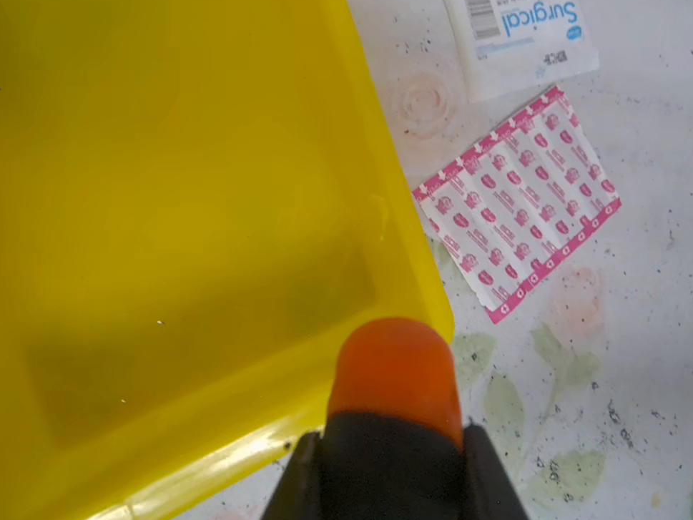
Prompt: closer to camera: the spot at (323, 443) or the spot at (556, 506)?
Response: the spot at (323, 443)

Prompt: closer to camera: the spot at (646, 331) or the spot at (366, 277)?
Response: the spot at (366, 277)

Prompt: Guess how far the spot at (440, 242) is from the lens.
Response: 10.7 inches

Prompt: Camera-to-spot at (569, 247) range?
Response: 11.3 inches

